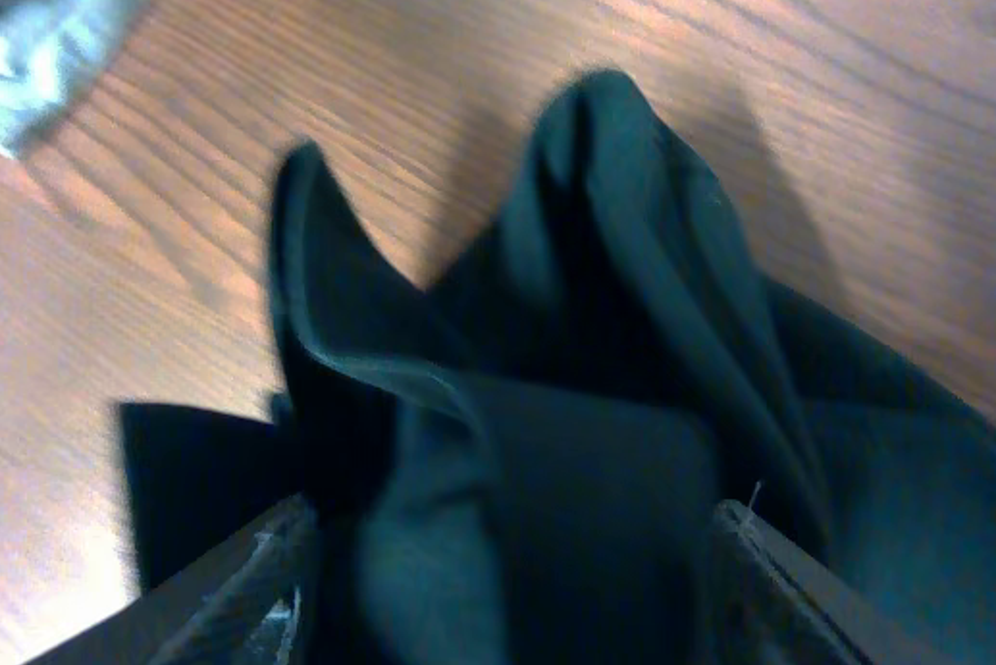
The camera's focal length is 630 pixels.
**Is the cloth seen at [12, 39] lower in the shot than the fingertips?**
no

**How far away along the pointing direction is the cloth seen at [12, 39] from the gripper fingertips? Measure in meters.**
about 0.238 meters

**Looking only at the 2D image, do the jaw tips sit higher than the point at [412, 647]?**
yes

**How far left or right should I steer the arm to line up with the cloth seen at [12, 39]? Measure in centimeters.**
left by 23.2 centimeters

